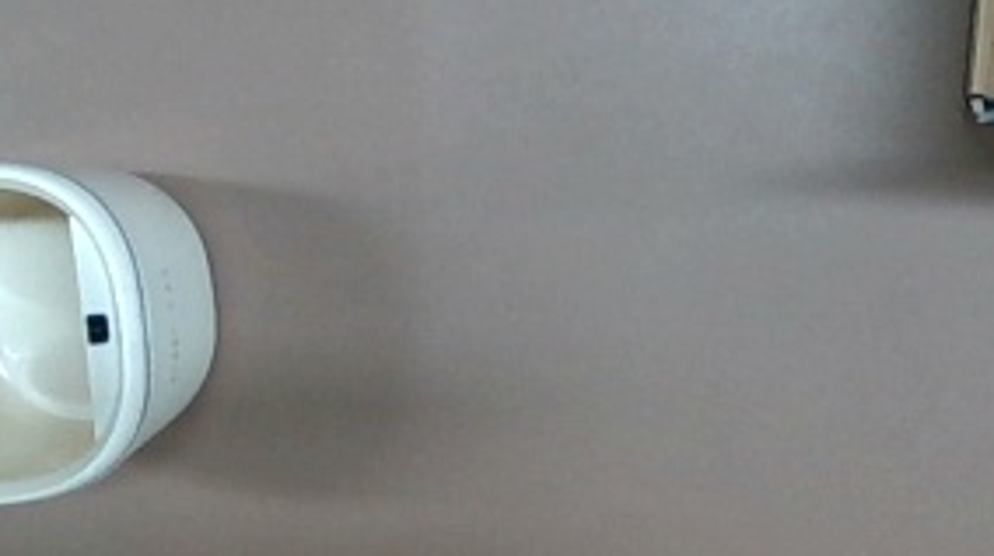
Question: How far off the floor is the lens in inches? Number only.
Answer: 25.2

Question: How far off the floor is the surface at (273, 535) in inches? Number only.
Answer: 0.0

